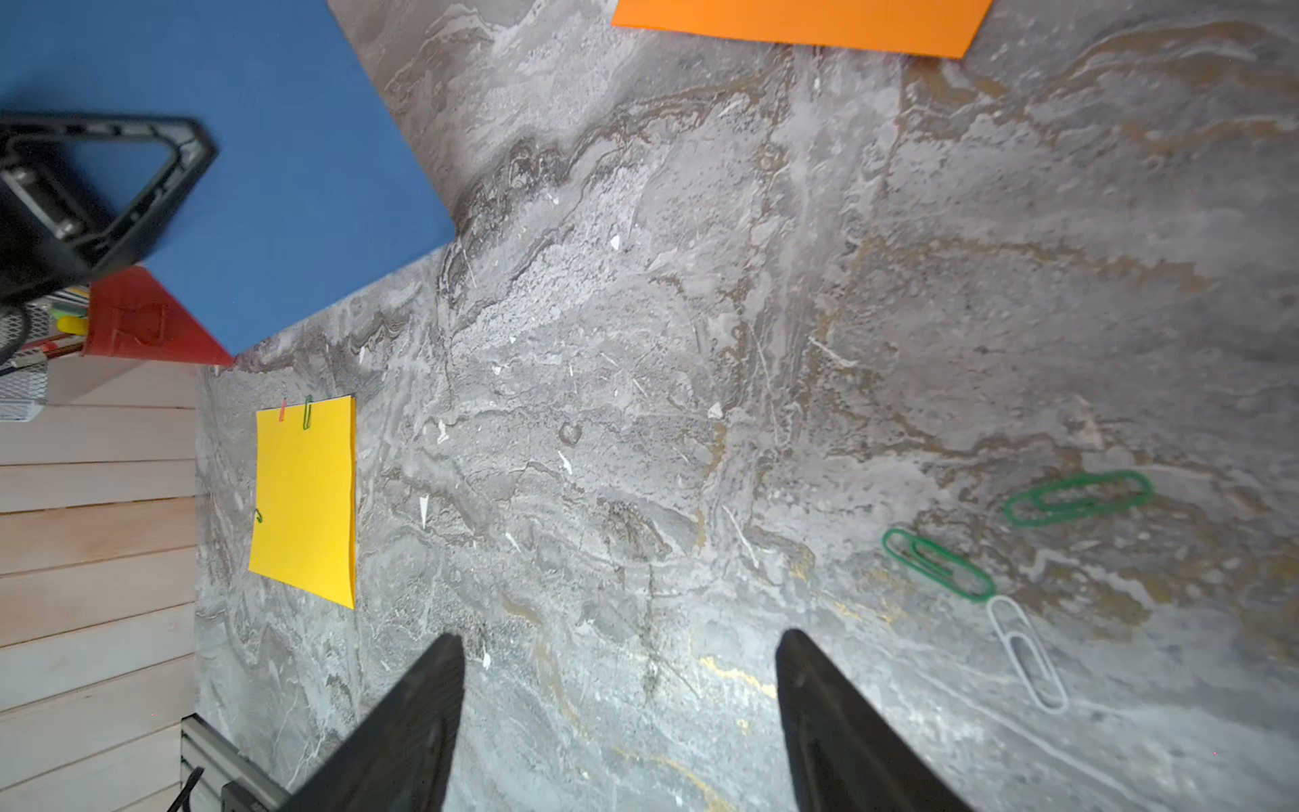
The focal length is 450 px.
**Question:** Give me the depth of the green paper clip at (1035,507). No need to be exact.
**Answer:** 12 cm.

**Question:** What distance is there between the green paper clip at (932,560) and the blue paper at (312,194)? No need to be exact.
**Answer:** 31 cm.

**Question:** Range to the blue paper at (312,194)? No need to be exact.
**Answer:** 23 cm.

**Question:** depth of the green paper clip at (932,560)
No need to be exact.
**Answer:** 13 cm.

